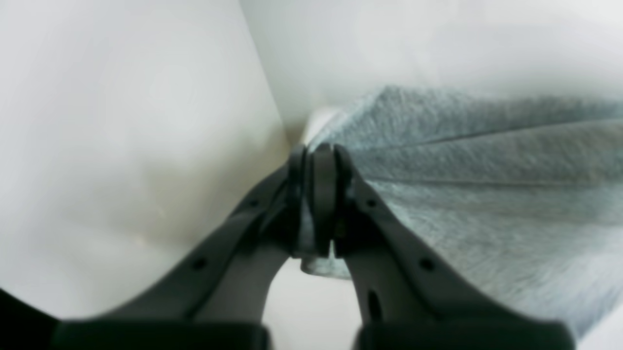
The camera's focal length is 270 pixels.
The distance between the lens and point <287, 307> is 43 cm.
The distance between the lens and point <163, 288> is 6 cm.
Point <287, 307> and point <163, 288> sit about 42 cm from each other.
